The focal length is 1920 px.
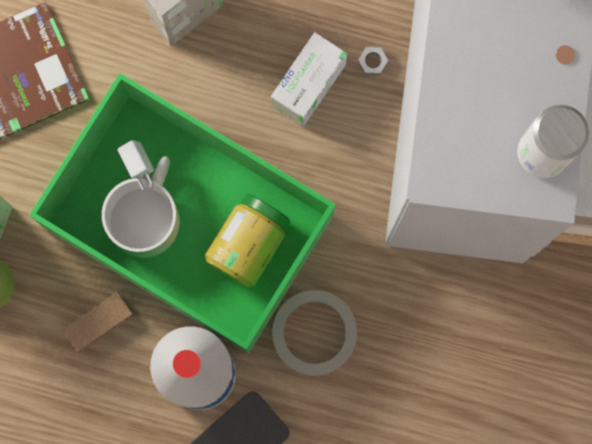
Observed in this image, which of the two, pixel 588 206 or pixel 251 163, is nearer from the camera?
pixel 588 206

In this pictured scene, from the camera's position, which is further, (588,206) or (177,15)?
(177,15)

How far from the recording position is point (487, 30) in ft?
6.44

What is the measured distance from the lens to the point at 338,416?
7.711 feet

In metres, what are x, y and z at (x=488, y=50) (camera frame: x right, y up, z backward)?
(0.197, 0.175, -1.961)

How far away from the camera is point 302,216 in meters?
2.38

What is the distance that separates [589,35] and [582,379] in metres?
0.55

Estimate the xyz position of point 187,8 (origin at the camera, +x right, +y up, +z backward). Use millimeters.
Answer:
(-129, 254, -2288)

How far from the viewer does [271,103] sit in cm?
236.6

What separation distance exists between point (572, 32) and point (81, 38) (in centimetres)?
70.4

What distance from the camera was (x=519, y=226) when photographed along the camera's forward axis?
2019 mm

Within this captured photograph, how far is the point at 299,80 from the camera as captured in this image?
232.5 centimetres

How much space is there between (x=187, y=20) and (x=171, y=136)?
147 mm

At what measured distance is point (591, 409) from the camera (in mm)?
2352

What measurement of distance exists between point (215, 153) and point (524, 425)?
507mm

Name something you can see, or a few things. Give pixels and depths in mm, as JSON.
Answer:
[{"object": "charger", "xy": [137, 162], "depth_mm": 2276}, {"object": "box", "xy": [308, 80], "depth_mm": 2325}]

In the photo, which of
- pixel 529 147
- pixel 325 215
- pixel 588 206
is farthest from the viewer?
pixel 325 215

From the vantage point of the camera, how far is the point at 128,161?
2279mm
